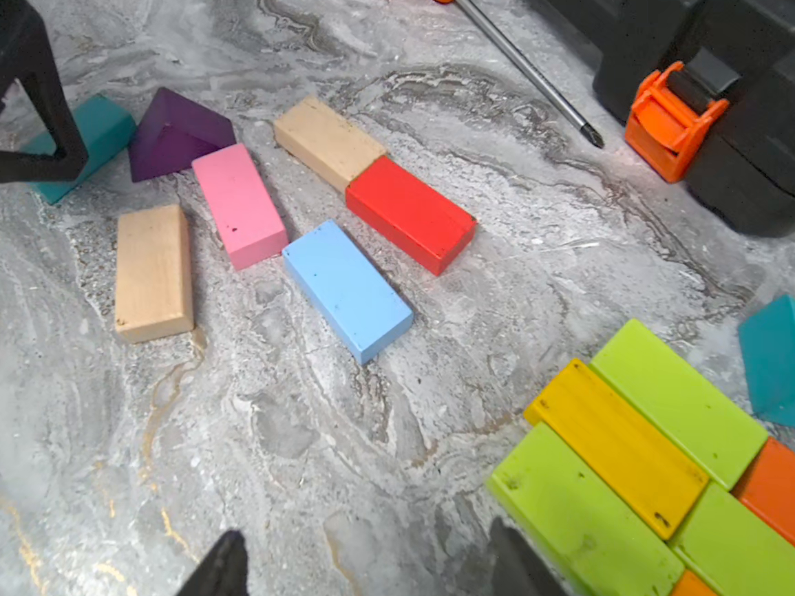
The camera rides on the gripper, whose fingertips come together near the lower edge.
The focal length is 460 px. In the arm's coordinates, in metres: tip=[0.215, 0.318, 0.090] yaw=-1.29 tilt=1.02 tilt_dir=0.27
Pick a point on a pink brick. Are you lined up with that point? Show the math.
Pink brick: pixel (238, 204)
Where the gripper would land if it went straight down: (370, 576)
Offset right in the picture ≈ -0.066 m
Offset up in the picture ≈ 0.144 m
Picture right, in the arm's axes = (cos(yaw), sin(yaw)) = (cos(-1.29), sin(-1.29)) = (0.277, -0.961)
Picture up, in the arm's axes = (-sin(yaw), cos(yaw)) = (0.961, 0.277)
Move = offset right · picture right + offset up · picture up = -0.066 · (0.277, -0.961) + 0.144 · (0.961, 0.277) = (0.120, 0.103) m
New position = tip + move = (0.215, 0.318) + (0.120, 0.103) = (0.335, 0.421) m
Length of the move = √(0.120² + 0.103²) = 0.158 m
Lined up (within 0.02 m)? 0.158 ≥ 0.02, so no
